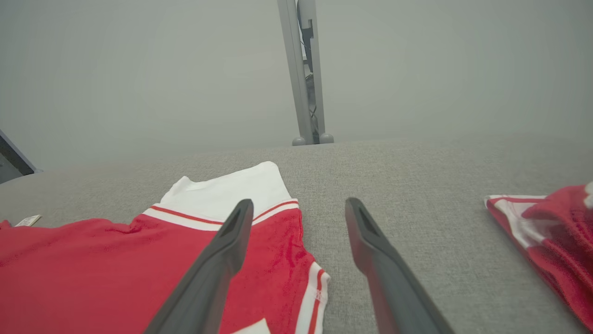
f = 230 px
The grey post at pixel (305, 73) — depth? (Unit: cm) Tell me briefly.

Roughly 53.9 cm.

So is the spot at pixel (442, 111) further from the camera than 80 cm, would you say? Return a boolean.

false

How far is the spot at pixel (312, 107) from me, looking through this camera? (Unit: cm) Tell me briefly.

Maybe 58.9 cm.

From the camera's point of view, which is nearer: the spot at pixel (134, 51) or the spot at pixel (167, 140)? Answer in a sentence.

The spot at pixel (134, 51) sits closer.

